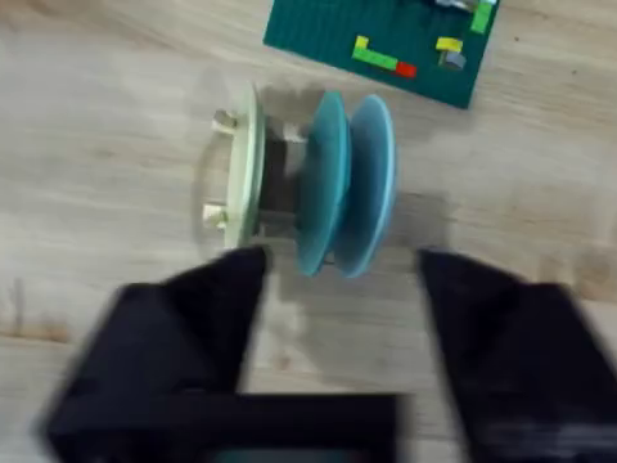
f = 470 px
The vector from the spot at column 234, row 108 to the teal-green box at pixel column 372, row 46 has a length of 11 centimetres.
The vector from the spot at column 302, row 317 to the spot at column 66, row 77 has a length of 24 centimetres.
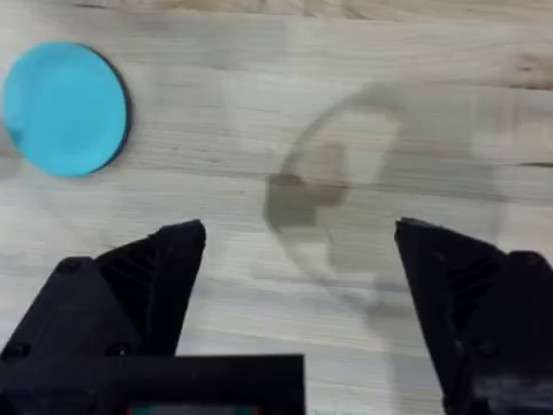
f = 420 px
The vector from the flat plate at pixel column 65, row 108 to the spot at column 387, row 48 has a length of 28 centimetres.
The vector from the spot at column 205, row 17 to the spot at column 161, row 123 has a length of 10 centimetres.
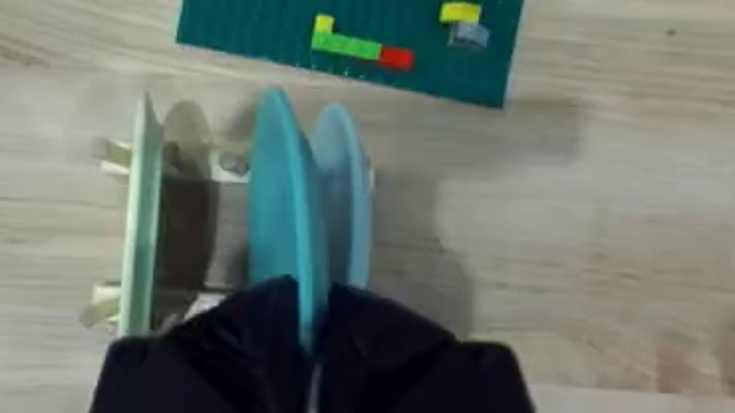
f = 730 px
The vector from the spot at column 378, row 120 to the dish rack at pixel column 138, row 217 has a length of 16 centimetres.
The vector from the spot at column 12, row 235 to the spot at column 660, row 368 has a length of 32 centimetres.
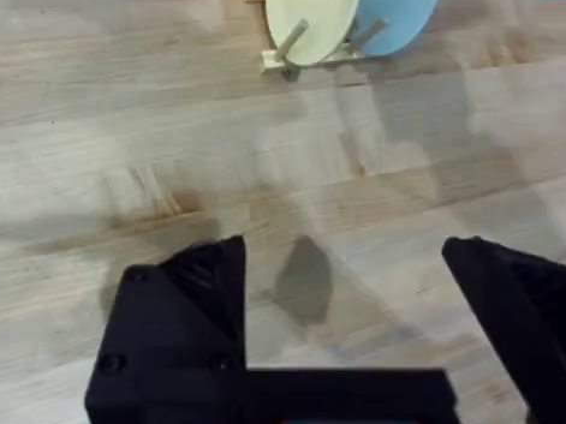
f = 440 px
The vector from the cream disc at pixel column 310, row 23 to the spot at column 45, row 316 has a length of 30 centimetres.
The vector from the blue plate at pixel column 394, row 21 to the spot at column 210, row 154 has a length of 19 centimetres.
